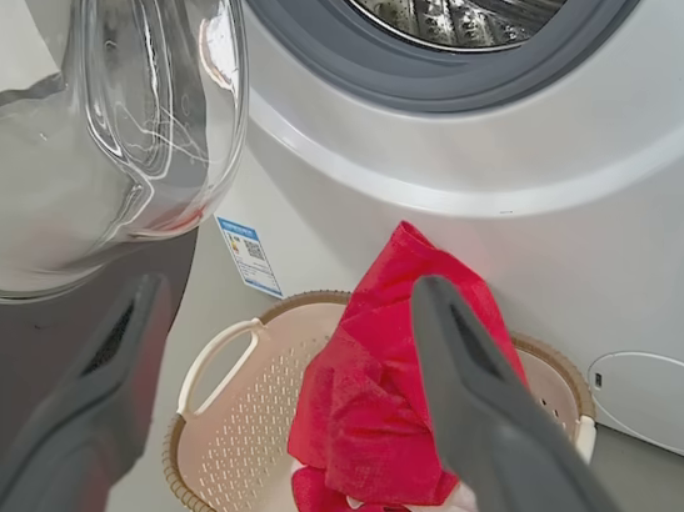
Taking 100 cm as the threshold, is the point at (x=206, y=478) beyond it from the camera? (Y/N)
N
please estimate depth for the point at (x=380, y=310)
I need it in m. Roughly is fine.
Estimated at 0.50 m.
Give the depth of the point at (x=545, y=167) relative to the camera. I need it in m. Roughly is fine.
About 0.41 m from the camera.
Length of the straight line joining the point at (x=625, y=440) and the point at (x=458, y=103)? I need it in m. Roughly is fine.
~0.31 m
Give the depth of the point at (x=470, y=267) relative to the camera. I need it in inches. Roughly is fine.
It's 19 in away.
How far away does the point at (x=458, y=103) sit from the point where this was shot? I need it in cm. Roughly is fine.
Estimated at 42 cm.
